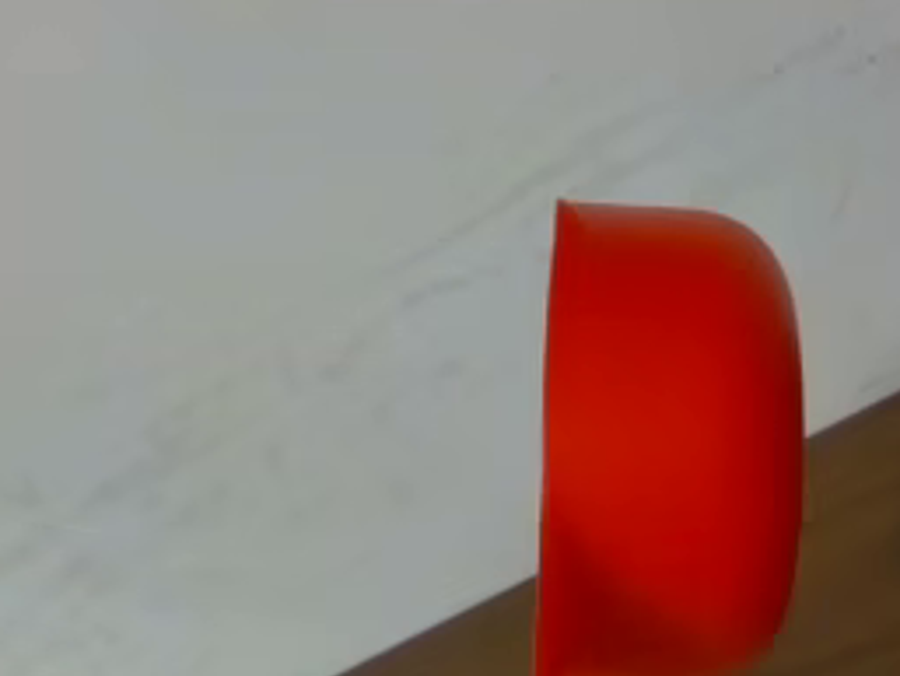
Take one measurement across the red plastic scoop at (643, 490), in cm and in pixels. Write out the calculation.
Actual size ~ 2.2 cm
Edge pixels: (544, 487), (800, 496)
Apparent size = sqrt((800 - 544)**2 + (496 - 487)**2) = 256 px
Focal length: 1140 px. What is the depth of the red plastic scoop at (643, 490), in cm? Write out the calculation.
Distance = focal length * actual size / apparent size = 1140 * 2.2 / 256 = 9.8 cm
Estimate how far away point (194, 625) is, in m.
0.53
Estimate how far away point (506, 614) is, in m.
0.51
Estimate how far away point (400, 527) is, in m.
0.50
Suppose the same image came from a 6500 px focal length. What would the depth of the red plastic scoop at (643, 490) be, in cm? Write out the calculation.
Distance = focal length * actual size / apparent size = 6500 * 2.2 / 256 = 55.9 cm
